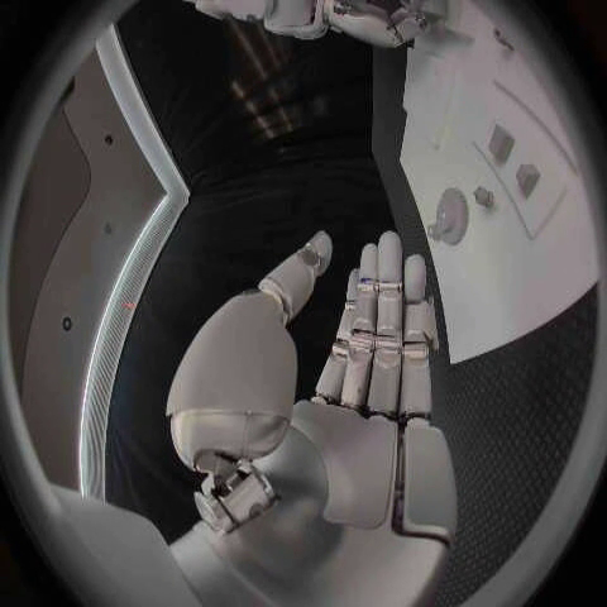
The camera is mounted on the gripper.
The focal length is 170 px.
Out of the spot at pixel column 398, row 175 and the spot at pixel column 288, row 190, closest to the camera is the spot at pixel column 398, row 175.
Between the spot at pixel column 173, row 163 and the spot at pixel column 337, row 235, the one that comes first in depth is the spot at pixel column 337, row 235.
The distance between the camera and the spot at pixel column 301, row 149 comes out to 103cm.
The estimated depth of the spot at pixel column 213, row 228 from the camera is 108cm.
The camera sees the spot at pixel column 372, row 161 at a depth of 98cm.
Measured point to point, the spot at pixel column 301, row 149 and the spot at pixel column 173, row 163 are 115cm apart.
